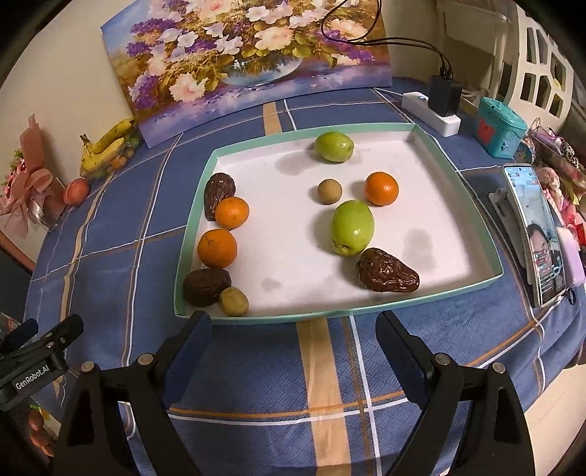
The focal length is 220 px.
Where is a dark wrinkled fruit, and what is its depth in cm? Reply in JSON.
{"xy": [219, 194], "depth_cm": 23.4}
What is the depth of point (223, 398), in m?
0.153
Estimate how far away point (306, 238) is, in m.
0.214
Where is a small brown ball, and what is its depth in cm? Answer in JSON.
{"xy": [329, 191], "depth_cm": 21.5}
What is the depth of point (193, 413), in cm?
14.7
